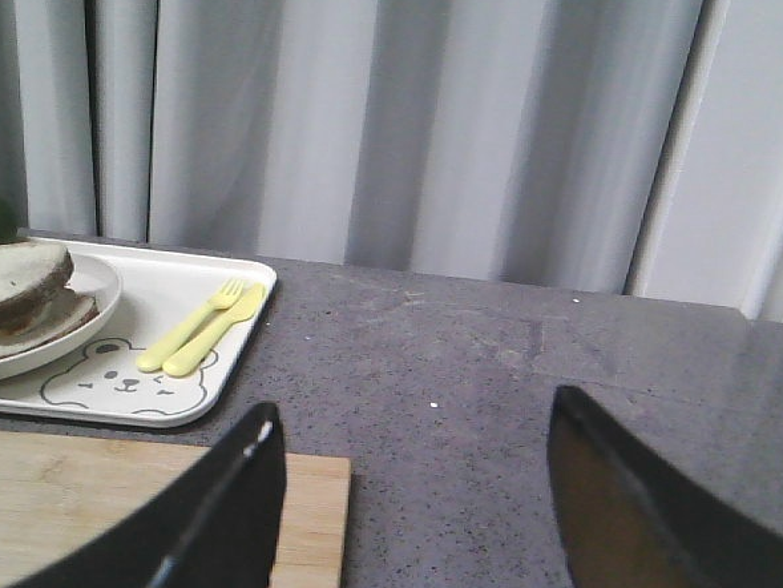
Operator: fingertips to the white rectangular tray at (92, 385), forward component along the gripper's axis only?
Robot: roughly 323 mm
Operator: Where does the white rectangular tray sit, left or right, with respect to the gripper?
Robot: left
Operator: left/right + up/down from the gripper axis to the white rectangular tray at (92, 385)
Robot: left: 238 mm, down: 182 mm
